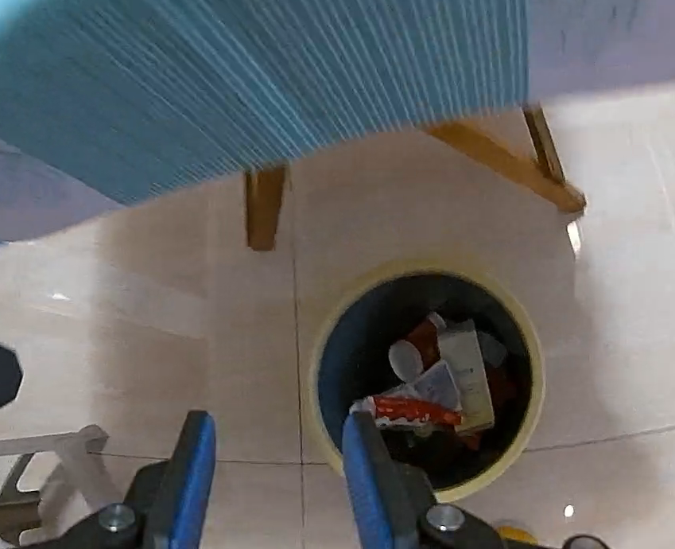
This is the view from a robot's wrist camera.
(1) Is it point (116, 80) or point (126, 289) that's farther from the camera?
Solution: I'd go with point (126, 289).
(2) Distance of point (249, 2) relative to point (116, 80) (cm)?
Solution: I'd say 6.0cm.
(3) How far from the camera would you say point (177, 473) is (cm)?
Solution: Point (177, 473) sits about 9.0cm away.
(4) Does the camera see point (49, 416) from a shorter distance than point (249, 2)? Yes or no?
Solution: No
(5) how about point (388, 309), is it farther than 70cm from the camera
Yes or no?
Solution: No
